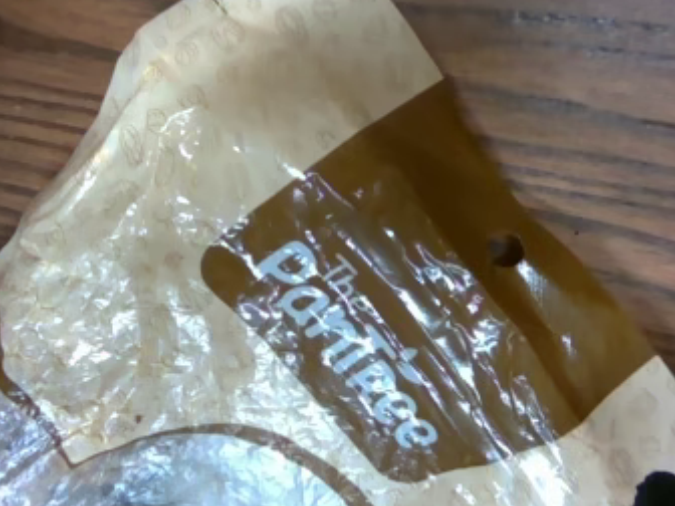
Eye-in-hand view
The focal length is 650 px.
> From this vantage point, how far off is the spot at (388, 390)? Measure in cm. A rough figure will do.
14 cm
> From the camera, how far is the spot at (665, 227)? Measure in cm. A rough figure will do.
13 cm
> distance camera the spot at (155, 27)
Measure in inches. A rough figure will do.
5 in
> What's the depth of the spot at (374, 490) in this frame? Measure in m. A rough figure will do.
0.14 m
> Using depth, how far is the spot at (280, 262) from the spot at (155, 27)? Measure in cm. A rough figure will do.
6 cm
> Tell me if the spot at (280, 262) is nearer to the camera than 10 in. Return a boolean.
true
